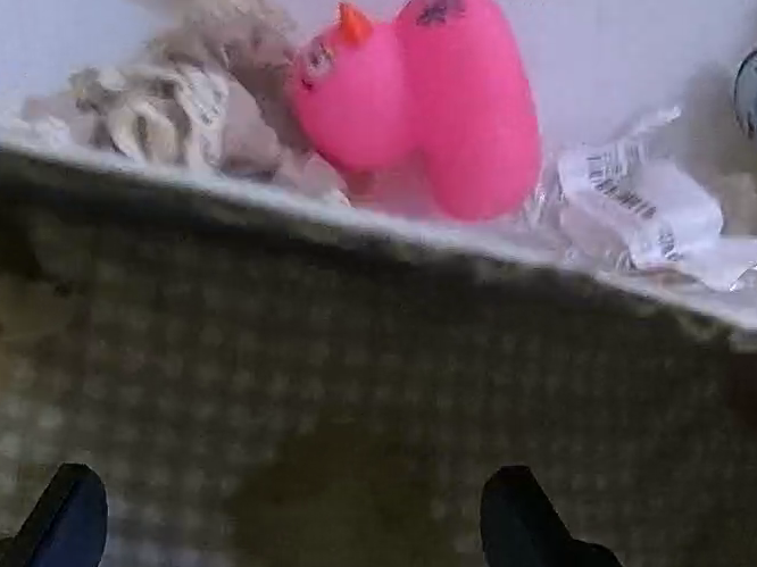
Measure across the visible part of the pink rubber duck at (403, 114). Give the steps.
Real size ≈ 4.0 cm
Edge pixels: (309, 138), (527, 83)
Size in the image = √((527 − 309)² + (138 − 83)²) = 225 px
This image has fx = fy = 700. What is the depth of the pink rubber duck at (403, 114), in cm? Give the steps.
Depth = focal length × real size ÷ size in the image = 700 × 4.0 ÷ 225 = 12.4 cm
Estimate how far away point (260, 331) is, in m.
0.136
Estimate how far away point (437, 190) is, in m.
0.126
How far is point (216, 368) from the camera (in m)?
0.133
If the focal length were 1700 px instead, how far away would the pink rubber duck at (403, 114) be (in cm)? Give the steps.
Depth = focal length × real size ÷ size in the image = 1700 × 4.0 ÷ 225 = 30.2 cm
